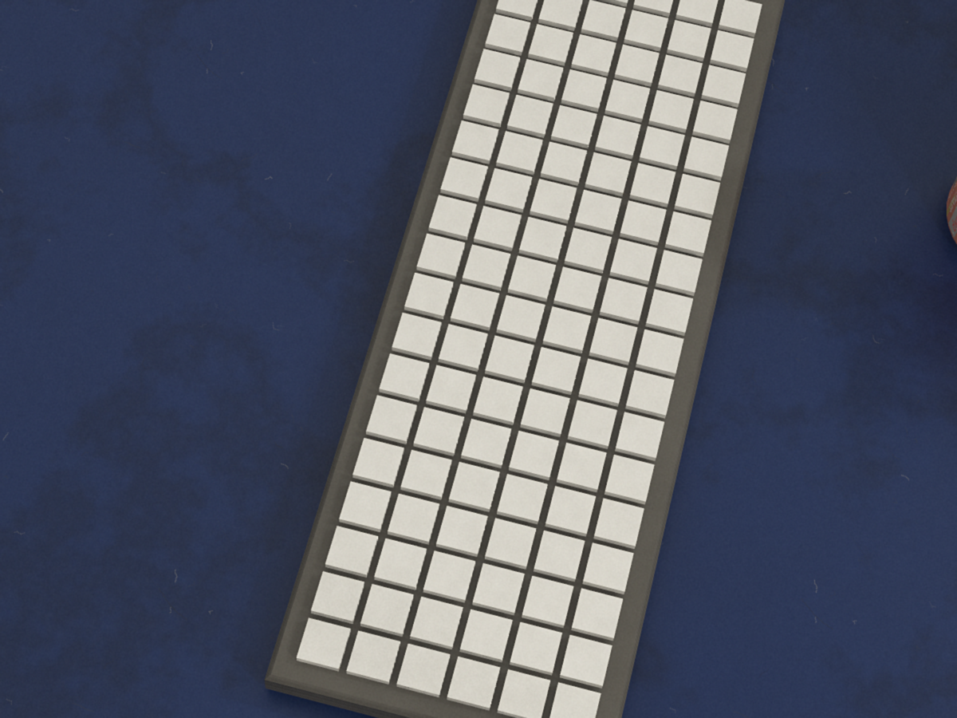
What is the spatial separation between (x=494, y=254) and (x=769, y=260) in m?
0.118

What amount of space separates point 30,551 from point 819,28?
0.412m

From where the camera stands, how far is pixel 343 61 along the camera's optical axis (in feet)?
2.966

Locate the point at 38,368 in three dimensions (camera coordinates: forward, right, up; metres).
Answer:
(0.829, -0.175, -0.004)

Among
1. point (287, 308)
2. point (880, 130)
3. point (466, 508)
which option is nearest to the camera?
point (466, 508)

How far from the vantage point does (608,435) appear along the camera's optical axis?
810 millimetres

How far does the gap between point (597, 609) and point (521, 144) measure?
20.6cm

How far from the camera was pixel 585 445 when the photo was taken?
0.811 m

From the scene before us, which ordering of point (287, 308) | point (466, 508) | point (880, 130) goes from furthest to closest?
point (880, 130) > point (287, 308) > point (466, 508)

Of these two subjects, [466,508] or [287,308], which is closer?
[466,508]

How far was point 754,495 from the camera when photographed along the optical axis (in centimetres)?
82.0

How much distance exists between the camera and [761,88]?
0.893 m

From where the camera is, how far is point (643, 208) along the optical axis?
0.858 metres

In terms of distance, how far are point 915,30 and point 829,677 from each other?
0.307 m

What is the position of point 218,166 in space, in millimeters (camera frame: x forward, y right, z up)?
(877, -109, 81)

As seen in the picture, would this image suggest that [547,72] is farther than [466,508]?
Yes

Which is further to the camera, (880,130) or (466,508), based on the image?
(880,130)

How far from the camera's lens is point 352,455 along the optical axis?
2.637 feet

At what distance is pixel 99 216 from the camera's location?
2.829ft

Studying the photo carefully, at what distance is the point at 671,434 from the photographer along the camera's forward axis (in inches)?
32.09

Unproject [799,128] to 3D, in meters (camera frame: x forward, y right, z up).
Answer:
(0.901, 0.139, 0.099)

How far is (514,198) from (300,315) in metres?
0.100
